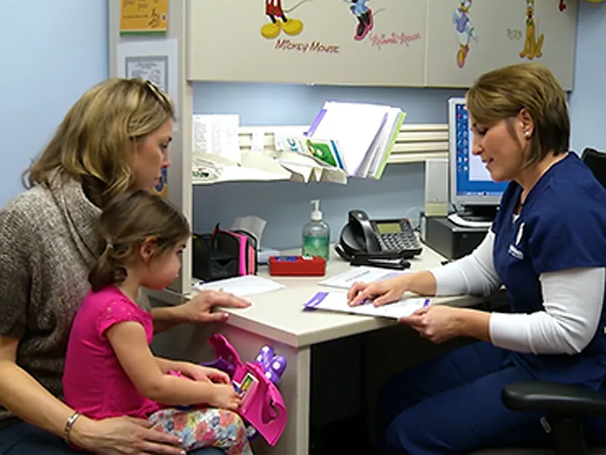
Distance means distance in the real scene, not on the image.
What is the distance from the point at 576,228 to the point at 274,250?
1.06m

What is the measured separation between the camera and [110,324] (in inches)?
57.2

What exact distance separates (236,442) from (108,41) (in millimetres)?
1166

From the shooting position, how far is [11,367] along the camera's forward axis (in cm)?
151

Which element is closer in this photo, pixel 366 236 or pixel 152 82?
pixel 152 82

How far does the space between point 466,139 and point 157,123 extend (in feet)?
3.70

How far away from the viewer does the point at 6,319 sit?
149 cm

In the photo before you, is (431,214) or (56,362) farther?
(431,214)

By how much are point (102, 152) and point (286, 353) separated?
1.82 ft

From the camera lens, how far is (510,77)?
68.7 inches

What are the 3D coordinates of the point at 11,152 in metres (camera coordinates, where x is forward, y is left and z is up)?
(2.06, 0.75, 0.19)

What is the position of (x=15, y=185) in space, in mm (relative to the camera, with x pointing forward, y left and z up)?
(2078, 744, 110)

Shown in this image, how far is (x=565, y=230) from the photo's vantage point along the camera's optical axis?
1.58 meters

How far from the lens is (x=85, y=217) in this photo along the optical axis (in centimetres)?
157

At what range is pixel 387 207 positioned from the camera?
2803mm

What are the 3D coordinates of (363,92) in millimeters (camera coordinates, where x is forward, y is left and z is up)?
(2671, -203, 448)

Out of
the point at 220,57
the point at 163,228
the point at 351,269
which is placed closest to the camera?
the point at 163,228

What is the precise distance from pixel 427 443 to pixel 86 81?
127 centimetres

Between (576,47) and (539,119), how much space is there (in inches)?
56.7

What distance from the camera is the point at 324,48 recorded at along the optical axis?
2107 mm

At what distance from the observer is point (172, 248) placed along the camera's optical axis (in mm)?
1547

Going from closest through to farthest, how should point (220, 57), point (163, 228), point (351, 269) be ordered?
1. point (163, 228)
2. point (220, 57)
3. point (351, 269)

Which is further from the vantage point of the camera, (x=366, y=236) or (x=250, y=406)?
(x=366, y=236)
